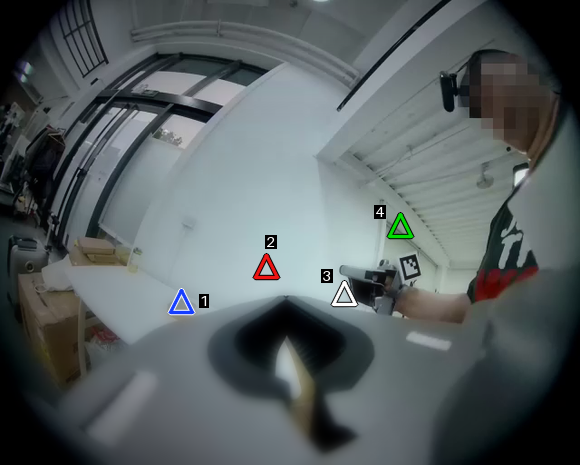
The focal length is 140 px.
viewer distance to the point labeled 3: 126 centimeters
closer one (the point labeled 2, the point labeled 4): the point labeled 2
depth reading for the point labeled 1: 56 centimeters
